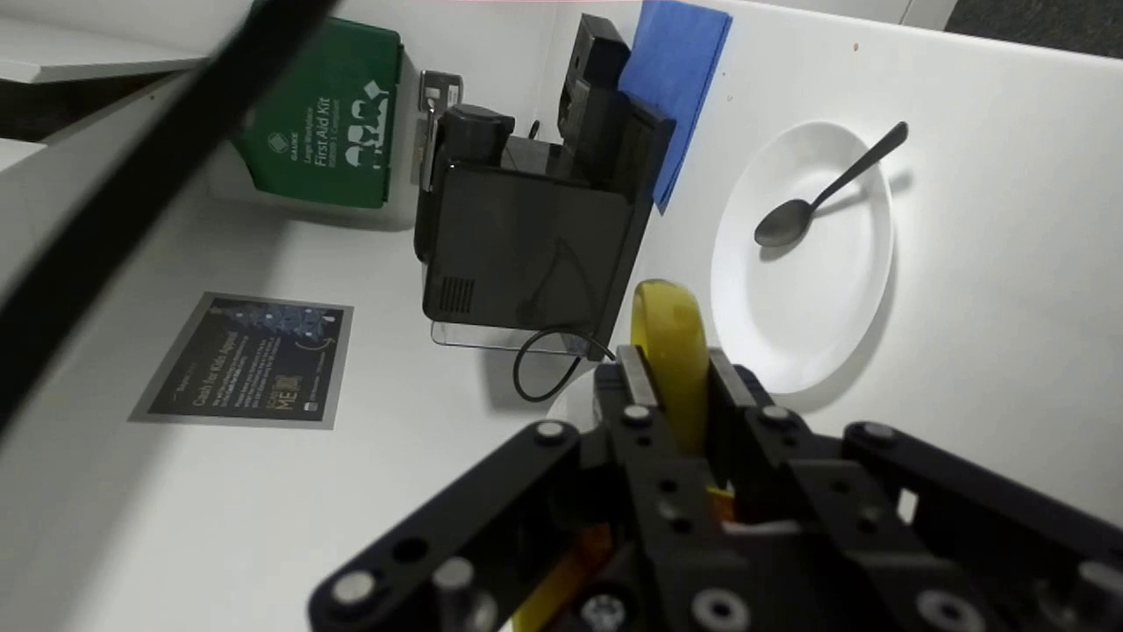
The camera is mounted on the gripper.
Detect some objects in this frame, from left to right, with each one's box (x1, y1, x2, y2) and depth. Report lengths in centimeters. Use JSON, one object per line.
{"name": "dark poster", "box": [134, 293, 352, 428], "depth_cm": 84.0}
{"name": "green first aid kit", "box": [232, 18, 403, 209], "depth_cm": 115.1}
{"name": "black coffee machine", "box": [415, 15, 675, 344], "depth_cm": 66.4}
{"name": "blue cloth", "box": [619, 0, 732, 212], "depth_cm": 65.2}
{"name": "white plate", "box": [711, 122, 893, 393], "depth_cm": 42.7}
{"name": "dark metal spoon", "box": [755, 121, 908, 247], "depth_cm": 42.5}

